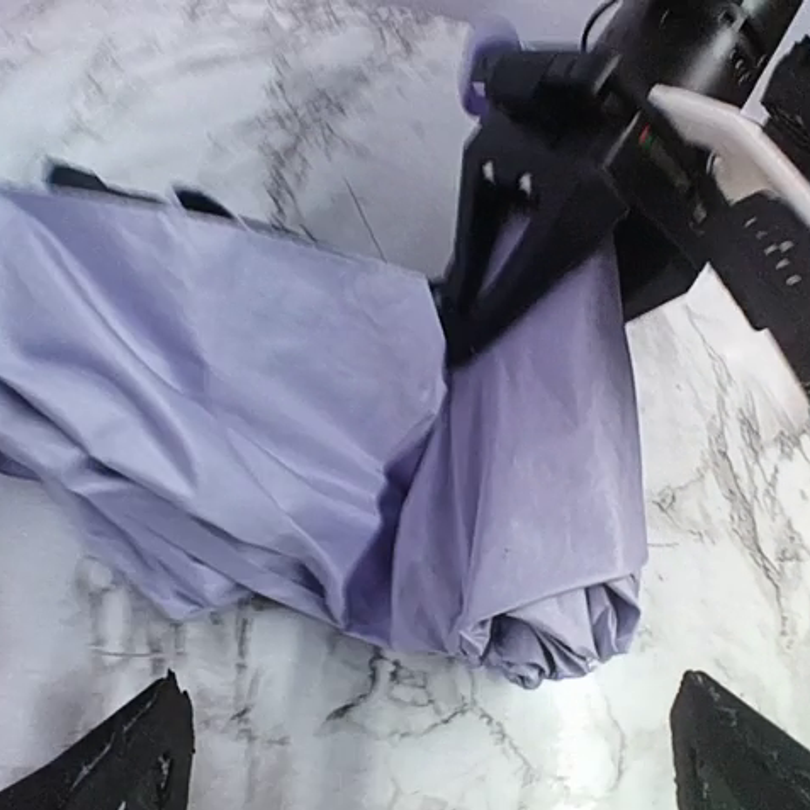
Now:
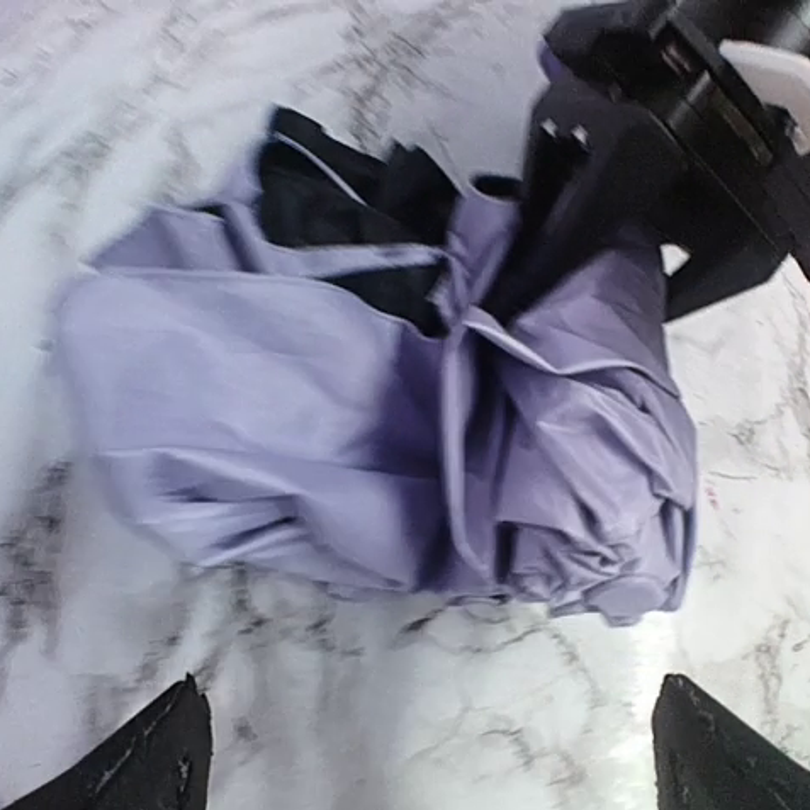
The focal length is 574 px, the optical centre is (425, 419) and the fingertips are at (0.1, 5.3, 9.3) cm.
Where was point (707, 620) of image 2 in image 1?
[636, 689]
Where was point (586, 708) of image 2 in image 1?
[520, 785]
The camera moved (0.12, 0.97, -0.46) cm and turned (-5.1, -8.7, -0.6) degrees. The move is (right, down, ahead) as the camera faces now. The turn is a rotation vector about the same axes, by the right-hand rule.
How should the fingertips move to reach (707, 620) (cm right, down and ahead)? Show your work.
Match in image 1: (636, 689)
Lens distortion: too large to triangulate
Estimated depth ~ 17.8 cm
Right of the camera ~ 10.0 cm
Down from the camera ~ 7.1 cm
Offset = (right, down, depth) - fingertips = (10.0, 7.1, 17.8) - (0.1, 5.3, 9.3) = (9.9, 1.8, 8.5) cm
Between the fingers? no
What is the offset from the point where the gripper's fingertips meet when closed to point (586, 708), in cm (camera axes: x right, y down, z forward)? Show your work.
Match in image 1: (520, 785)
Lens distortion: too large to triangulate
Estimated depth ~ 16.3 cm
Right of the camera ~ 5.2 cm
Down from the camera ~ 9.3 cm
Offset = (right, down, depth) - fingertips = (5.2, 9.3, 16.3) - (0.1, 5.3, 9.3) = (5.1, 4.0, 7.0) cm
Between the fingers? no
